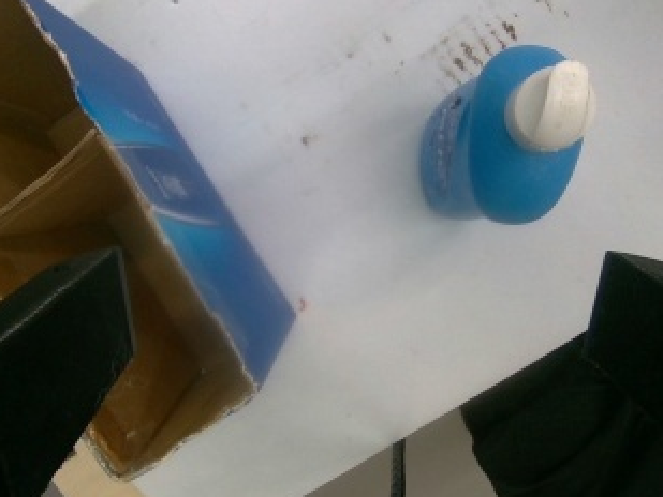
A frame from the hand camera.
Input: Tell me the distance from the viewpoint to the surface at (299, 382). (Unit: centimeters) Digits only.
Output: 40.0
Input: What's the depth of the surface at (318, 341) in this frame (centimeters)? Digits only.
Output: 39.6
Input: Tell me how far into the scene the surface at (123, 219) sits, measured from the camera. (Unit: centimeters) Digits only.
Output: 38.5
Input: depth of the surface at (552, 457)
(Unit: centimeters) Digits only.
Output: 47.9
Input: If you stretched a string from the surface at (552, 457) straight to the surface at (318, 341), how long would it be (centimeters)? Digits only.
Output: 28.2
